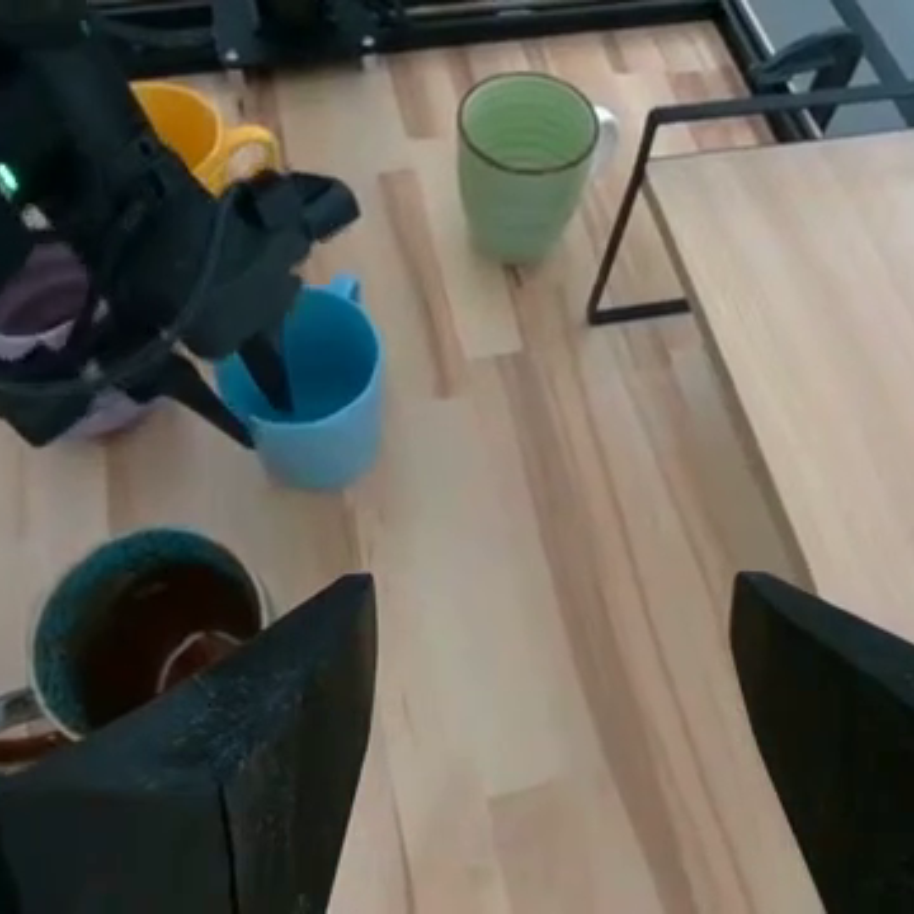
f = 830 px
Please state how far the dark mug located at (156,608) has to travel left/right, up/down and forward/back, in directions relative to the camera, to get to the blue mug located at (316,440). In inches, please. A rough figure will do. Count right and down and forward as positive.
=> (3, -3, 1)
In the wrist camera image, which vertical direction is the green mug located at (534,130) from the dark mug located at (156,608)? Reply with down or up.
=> up
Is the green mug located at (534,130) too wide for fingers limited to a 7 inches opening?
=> no
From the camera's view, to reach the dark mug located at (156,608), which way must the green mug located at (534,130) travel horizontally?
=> left
